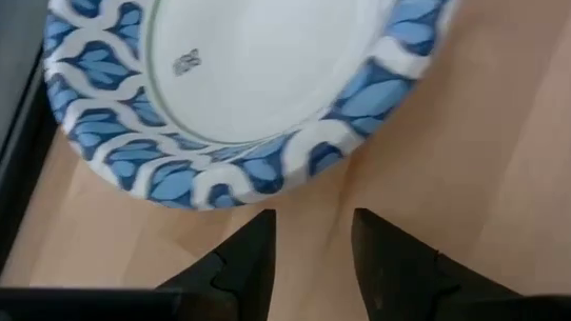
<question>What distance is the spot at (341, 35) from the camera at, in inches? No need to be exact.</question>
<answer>It's 5 inches away.</answer>
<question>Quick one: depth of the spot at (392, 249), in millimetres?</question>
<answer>The camera is 76 millimetres from the spot at (392, 249).</answer>
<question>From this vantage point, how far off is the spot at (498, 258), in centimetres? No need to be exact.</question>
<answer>That's 11 centimetres.</answer>
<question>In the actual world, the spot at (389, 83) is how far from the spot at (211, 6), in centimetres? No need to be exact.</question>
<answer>Estimated: 12 centimetres.</answer>
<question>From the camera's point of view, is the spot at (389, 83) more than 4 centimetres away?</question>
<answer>yes</answer>
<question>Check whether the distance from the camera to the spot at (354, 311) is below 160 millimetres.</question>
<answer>yes</answer>
